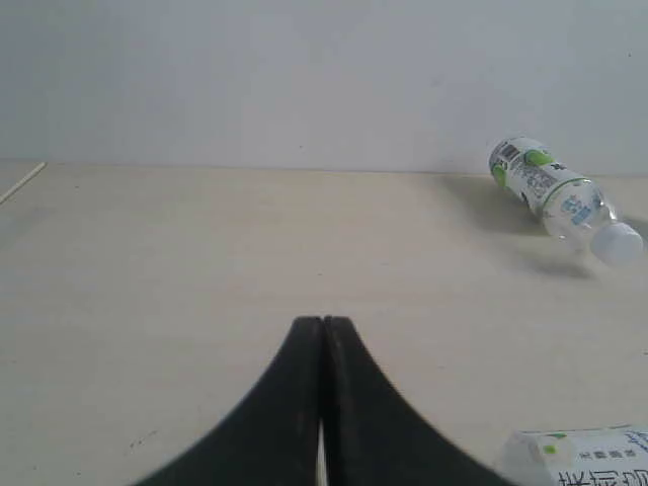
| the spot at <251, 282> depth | 46.5 cm |
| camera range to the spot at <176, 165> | 69.9 cm |
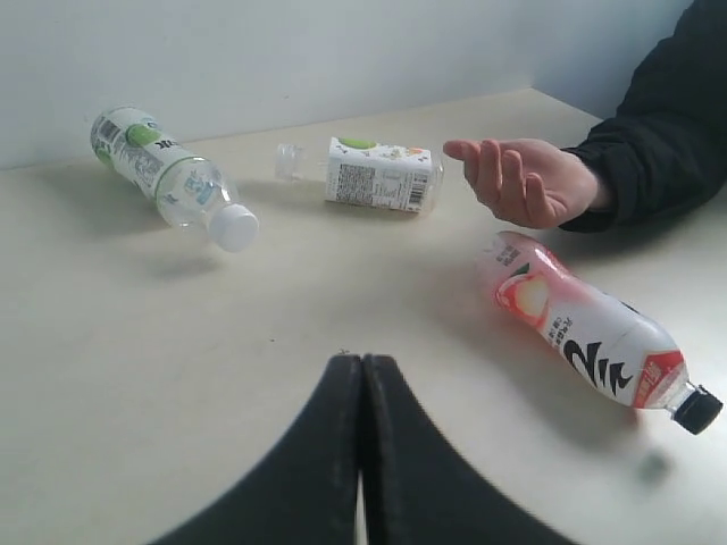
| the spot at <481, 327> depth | 47.9 cm |
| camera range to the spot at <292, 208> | 59.7 cm |
